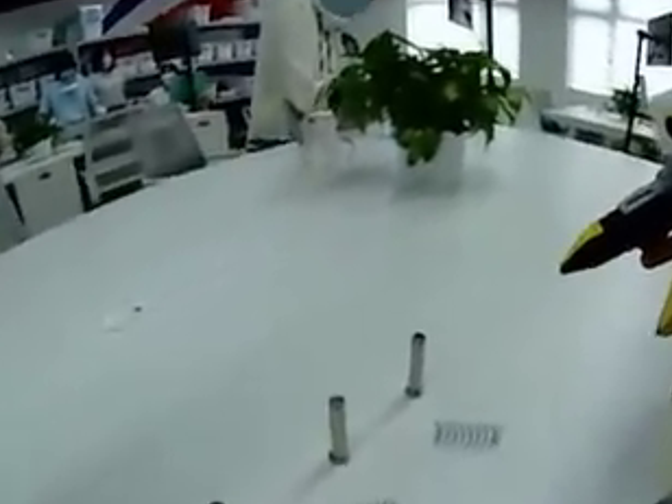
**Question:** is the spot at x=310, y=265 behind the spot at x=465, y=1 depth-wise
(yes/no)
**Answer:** no

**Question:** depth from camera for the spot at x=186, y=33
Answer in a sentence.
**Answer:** The estimated depth of the spot at x=186, y=33 from the camera is 12.2 ft.

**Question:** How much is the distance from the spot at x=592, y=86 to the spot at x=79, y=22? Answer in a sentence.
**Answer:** Measured in 3D, the distance from the spot at x=592, y=86 to the spot at x=79, y=22 is 19.6 ft.

